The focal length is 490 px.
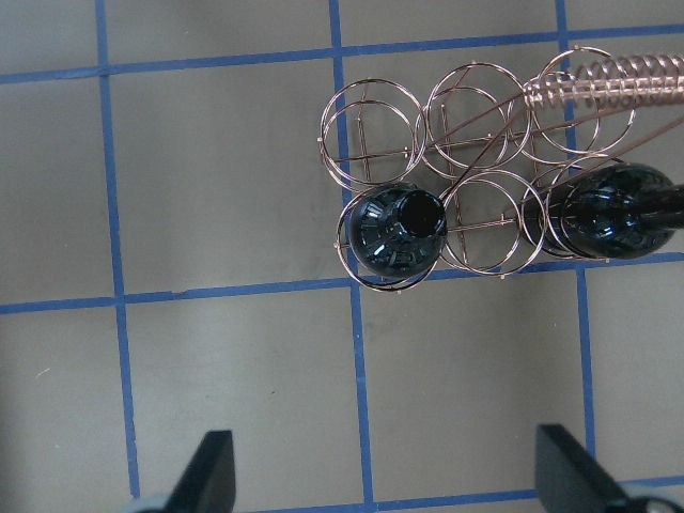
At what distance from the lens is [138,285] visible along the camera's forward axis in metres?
0.515

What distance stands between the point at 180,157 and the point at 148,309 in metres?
0.162

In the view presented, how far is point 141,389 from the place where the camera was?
51.7 cm

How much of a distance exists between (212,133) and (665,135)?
18.75 inches

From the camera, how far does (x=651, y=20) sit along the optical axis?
51.6 centimetres

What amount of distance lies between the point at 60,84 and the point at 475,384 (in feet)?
1.750

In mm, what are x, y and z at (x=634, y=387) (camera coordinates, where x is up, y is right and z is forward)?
(-142, 303, 521)

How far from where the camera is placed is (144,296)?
515 mm

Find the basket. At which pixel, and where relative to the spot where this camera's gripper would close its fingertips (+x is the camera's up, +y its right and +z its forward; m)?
(470, 139), offset (0.179, 0.117, 0.356)

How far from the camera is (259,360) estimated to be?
517 millimetres

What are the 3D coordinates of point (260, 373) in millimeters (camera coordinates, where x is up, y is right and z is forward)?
(-126, -92, 518)

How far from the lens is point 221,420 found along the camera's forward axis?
0.518 m

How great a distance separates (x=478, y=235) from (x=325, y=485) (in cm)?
30.8

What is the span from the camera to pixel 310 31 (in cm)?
51.2

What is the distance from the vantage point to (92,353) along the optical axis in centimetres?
51.5
